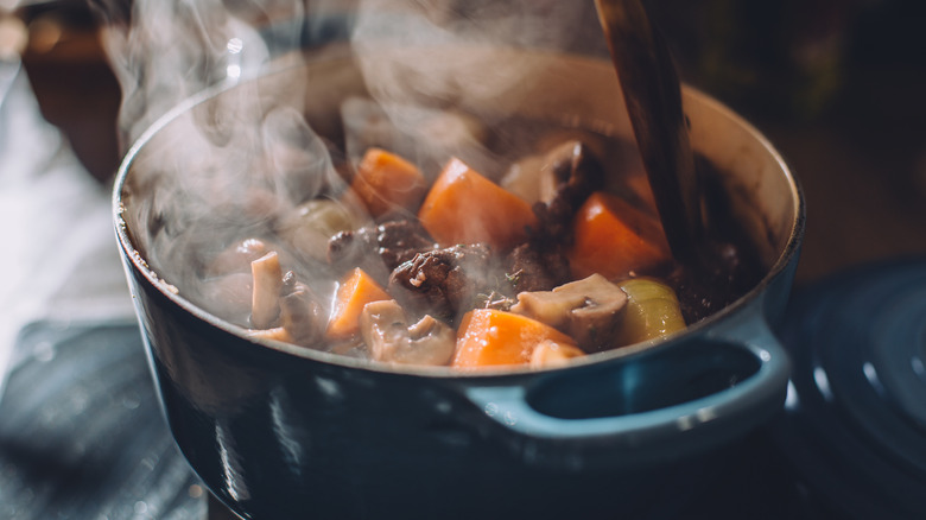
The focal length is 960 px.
Q: Give an estimate of the distance between the sliced mushroom at pixel (578, 310) and the carrot chunk at pixel (502, 338). [centimetres] Answer in a sentence.
A: A string stretched from the sliced mushroom at pixel (578, 310) to the carrot chunk at pixel (502, 338) would measure 3.3cm.
Q: I want to know how far the carrot chunk at pixel (502, 338) is from the camera. [centimetres] Answer in a sentence.
A: Seen from the camera, the carrot chunk at pixel (502, 338) lies at a depth of 35.1cm.
Q: How far off is the sliced mushroom at pixel (578, 310) from whoever took this picture? [centimetres] Answer in a sentence.
A: Relative to the camera, the sliced mushroom at pixel (578, 310) sits at a depth of 36.2cm.
Q: How far back from the lens is the pot handle at pixel (647, 398)? [centimetres] Tell me briefly.
A: The depth of the pot handle at pixel (647, 398) is 29.0cm.
Q: Between the spot at (655, 103) and the spot at (388, 200), which is nearer the lens? Answer in a sentence.
A: Comparing the spot at (388, 200) with the spot at (655, 103), the nearer to the camera is the spot at (655, 103).
Q: Give the depth of the spot at (276, 220) relative to the camera. [centimetres] Tell me briefly.
A: The spot at (276, 220) sits 45.2cm from the camera.
Q: Calculate the distance from the pot handle at pixel (647, 398) to the spot at (388, 200). [centimetres] Answer in a sentence.
A: A straight line from the pot handle at pixel (647, 398) to the spot at (388, 200) would be 21.3cm long.
Q: distance from camera to the spot at (321, 271)? [centimetres] Tell me briefly.
A: The spot at (321, 271) appears at a camera distance of 43.1cm.
